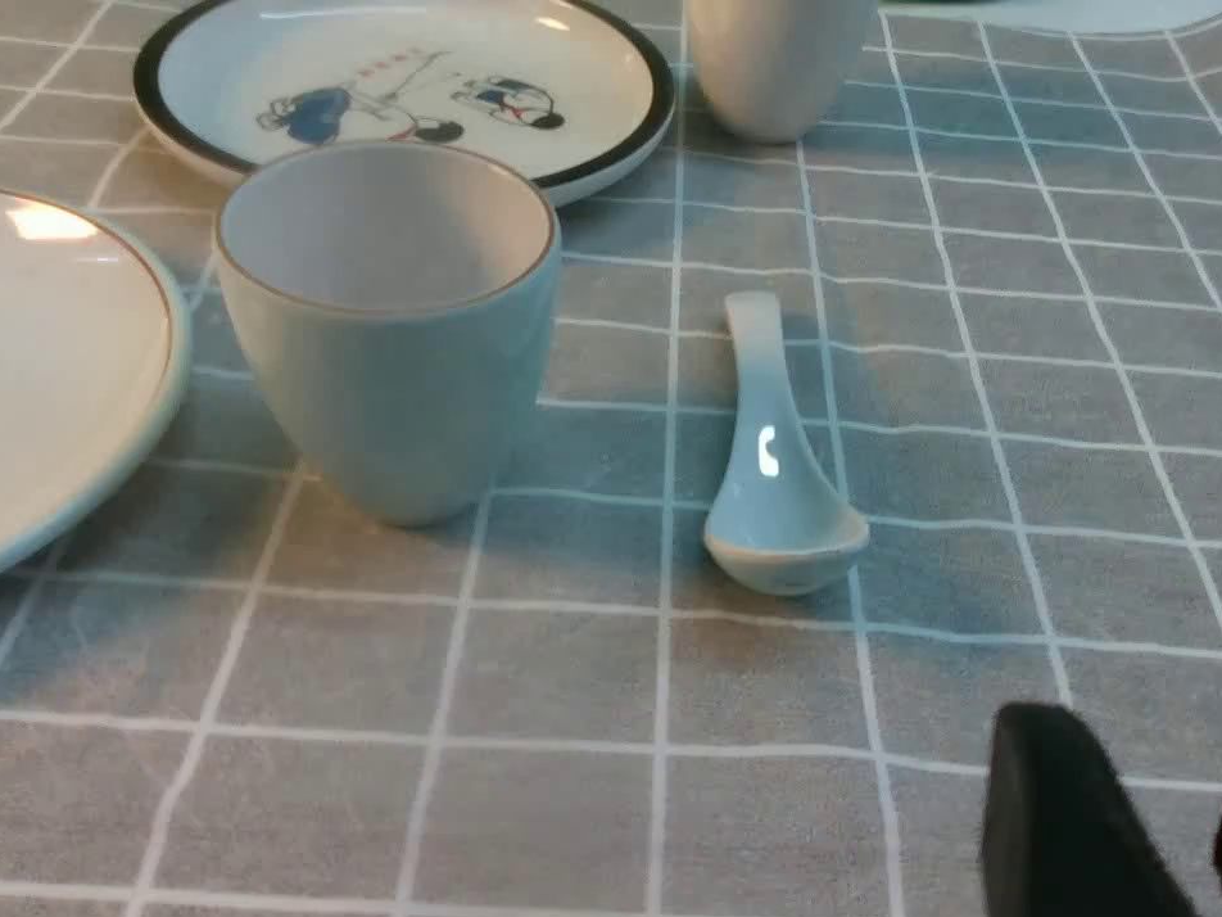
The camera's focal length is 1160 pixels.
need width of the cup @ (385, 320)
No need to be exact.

0.07 m

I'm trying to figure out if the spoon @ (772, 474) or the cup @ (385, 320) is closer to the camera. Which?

The cup

